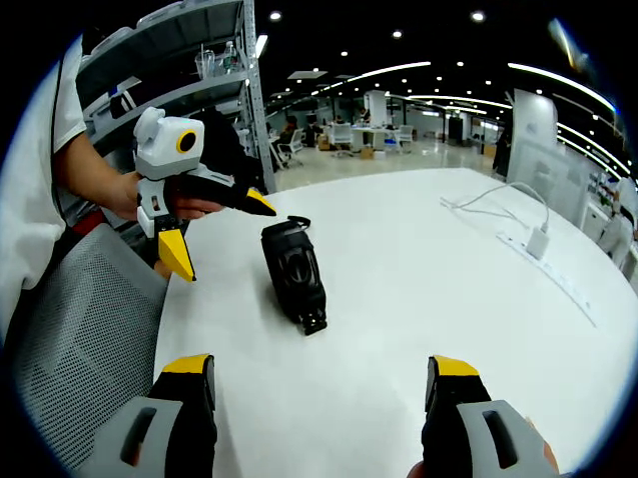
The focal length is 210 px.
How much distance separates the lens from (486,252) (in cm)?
25.9

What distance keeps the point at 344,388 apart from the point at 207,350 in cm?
14.7

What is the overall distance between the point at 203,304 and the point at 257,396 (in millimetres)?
154

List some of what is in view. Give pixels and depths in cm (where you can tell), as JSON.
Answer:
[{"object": "grey mesh chair", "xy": [79, 330]}, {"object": "tape measure", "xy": [295, 272], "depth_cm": 19.5}]

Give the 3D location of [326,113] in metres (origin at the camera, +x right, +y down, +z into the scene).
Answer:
(0.188, -3.521, 5.189)

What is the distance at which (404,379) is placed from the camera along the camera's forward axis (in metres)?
0.139

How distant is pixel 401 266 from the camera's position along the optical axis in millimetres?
264

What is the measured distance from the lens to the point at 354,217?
0.399m

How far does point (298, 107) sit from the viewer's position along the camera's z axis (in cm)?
511.5

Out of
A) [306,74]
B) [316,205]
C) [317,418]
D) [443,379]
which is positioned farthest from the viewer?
[306,74]

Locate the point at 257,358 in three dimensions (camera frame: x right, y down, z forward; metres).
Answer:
(-0.059, 0.114, 0.174)

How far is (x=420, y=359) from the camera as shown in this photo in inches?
5.96

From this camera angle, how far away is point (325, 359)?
0.170m

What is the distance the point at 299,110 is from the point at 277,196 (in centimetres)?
577.2

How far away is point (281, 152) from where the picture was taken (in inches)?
172.34

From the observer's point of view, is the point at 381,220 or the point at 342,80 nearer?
the point at 381,220

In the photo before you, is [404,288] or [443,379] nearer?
[443,379]

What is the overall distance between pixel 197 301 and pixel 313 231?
0.731 ft
